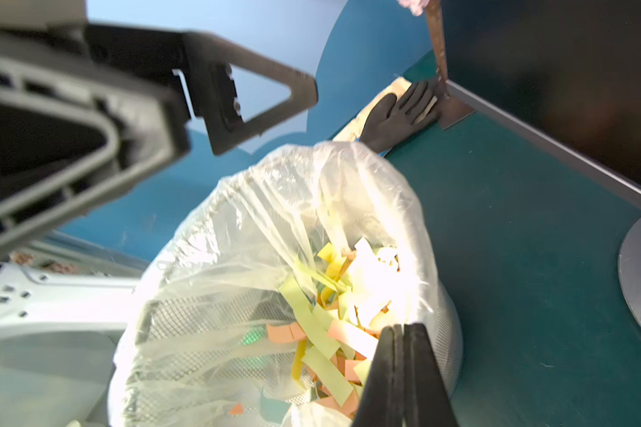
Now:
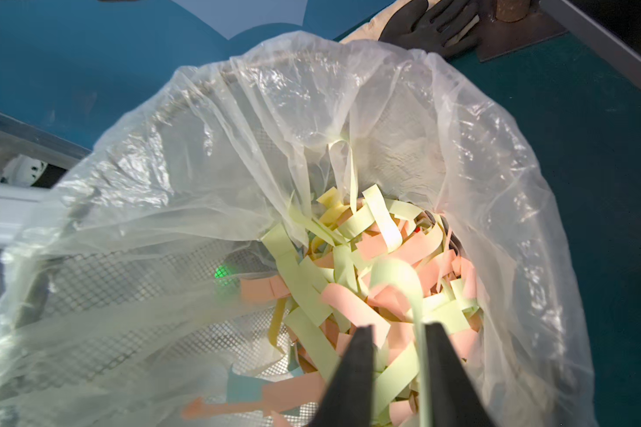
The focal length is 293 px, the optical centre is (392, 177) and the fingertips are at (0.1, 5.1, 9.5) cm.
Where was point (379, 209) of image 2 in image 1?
[368, 256]
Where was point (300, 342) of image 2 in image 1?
[318, 378]
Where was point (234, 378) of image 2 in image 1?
[265, 399]
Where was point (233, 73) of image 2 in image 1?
[251, 176]
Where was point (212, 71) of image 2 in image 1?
[239, 177]
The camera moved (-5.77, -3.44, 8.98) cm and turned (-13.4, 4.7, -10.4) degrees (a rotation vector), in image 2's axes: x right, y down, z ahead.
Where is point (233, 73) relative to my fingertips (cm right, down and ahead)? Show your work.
Same point in image 1: (251, 176)
Lens distortion: small
With the camera's turn undone = (251, 176) rotated by (13.4, -4.7, 10.4) degrees = (223, 74)
Shift in x = 223 - 233 = -10 px
Pixels from centre = 223 - 392 = -169 px
Depth = (focal length * move right - pixels from centre * move ahead) / shift = (293 * (-5.77) - (-169) * 8.98) / (-10) = (-1690.61 - (-1517.62)) / (-10) = -172.99 / (-10) = 17.3 cm
Right of the camera ~ -9.5 cm
Down from the camera ~ -5.7 cm
From the fingertips = (right, down, depth) - fingertips = (-9.5, -5.7, 17.3) - (0.1, 5.1, 9.5) = (-9.6, -10.8, 7.8) cm
Between the fingers? no
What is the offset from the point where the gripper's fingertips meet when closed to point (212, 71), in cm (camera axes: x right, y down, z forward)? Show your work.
Same point in image 1: (239, 177)
Lens distortion: small
With the camera's turn undone = (239, 177) rotated by (13.4, -4.7, 10.4) degrees = (209, 73)
Shift in x = 209 - 212 = -3 px, too small to triangulate
Estimated depth ~ 16.0 cm
Right of the camera ~ -9.9 cm
Down from the camera ~ -5.4 cm
From the fingertips = (right, down, depth) - fingertips = (-9.9, -5.4, 16.0) - (0.1, 5.1, 9.5) = (-10.0, -10.5, 6.5) cm
Between the fingers? no
